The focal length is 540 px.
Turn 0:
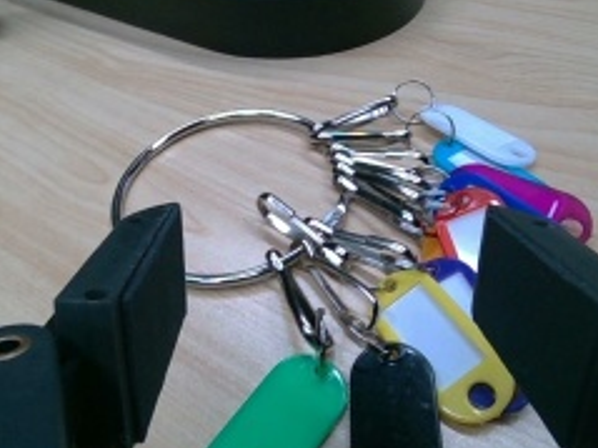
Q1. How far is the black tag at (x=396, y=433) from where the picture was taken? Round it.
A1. 5in

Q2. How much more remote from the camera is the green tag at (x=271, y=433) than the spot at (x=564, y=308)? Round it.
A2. 2in

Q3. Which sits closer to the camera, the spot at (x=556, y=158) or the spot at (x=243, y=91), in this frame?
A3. the spot at (x=556, y=158)

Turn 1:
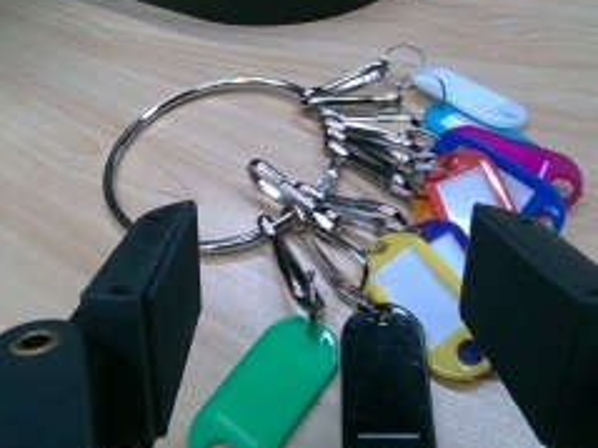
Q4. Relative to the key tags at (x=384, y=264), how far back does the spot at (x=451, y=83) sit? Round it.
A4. 2in

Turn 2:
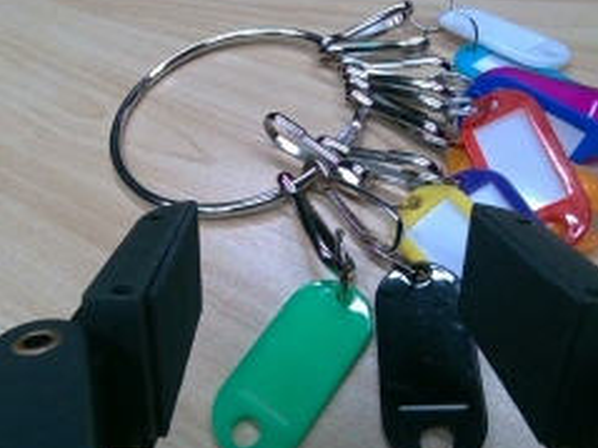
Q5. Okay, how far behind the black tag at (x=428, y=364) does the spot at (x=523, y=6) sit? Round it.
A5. 3in

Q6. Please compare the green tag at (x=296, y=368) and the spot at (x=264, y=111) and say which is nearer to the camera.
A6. the green tag at (x=296, y=368)

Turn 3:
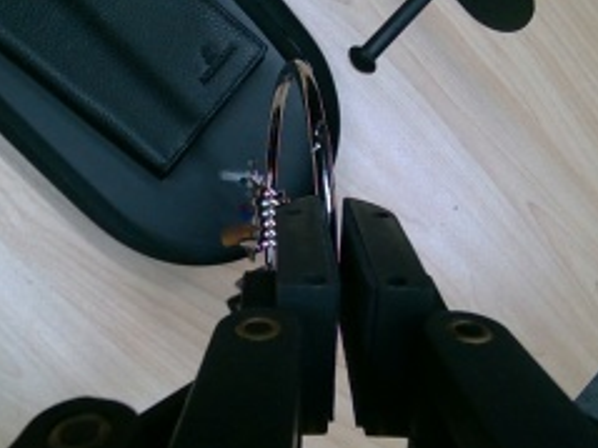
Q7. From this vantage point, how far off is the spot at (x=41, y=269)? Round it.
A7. 12in

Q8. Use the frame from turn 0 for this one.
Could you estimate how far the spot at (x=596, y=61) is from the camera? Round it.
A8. 10in

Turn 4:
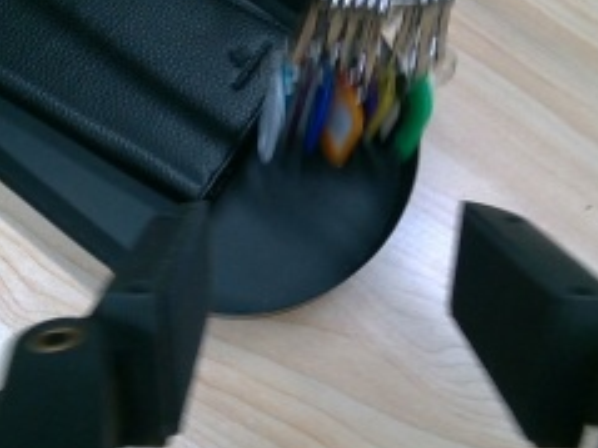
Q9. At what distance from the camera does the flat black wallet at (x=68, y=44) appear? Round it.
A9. 10in

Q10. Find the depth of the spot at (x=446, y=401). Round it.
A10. 9in

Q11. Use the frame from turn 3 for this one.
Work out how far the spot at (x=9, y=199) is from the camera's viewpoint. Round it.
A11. 12in

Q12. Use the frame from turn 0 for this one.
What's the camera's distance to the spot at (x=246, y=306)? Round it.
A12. 6in

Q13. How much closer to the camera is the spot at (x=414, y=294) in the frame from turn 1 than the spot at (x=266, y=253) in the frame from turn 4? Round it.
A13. 4in

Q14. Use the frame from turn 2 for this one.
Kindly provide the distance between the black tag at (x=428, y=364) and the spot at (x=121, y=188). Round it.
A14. 4in

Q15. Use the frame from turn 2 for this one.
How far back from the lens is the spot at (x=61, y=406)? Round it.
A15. 2in

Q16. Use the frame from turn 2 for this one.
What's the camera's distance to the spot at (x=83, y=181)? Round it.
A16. 7in

